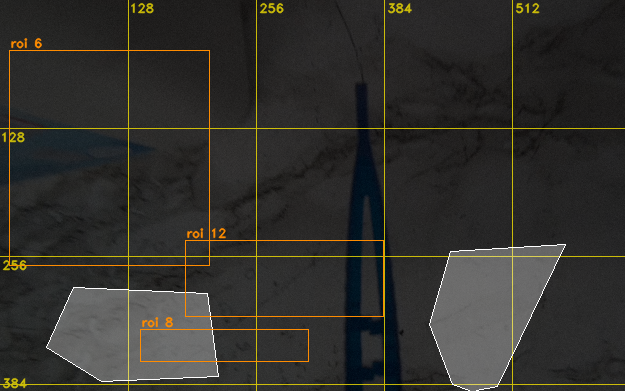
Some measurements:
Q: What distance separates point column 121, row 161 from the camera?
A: Around 26 cm.
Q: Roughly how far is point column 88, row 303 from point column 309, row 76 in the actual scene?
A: Around 17 cm.
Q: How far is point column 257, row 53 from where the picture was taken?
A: Around 24 cm.
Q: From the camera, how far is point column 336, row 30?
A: Around 23 cm.
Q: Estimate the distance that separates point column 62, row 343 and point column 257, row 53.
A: Around 18 cm.
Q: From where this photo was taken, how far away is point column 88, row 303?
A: Around 25 cm.
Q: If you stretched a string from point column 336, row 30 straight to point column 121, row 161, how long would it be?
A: Around 14 cm.
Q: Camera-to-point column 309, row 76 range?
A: Around 23 cm.
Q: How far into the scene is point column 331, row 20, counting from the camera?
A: Around 23 cm.
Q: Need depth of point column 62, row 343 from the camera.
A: Around 25 cm.
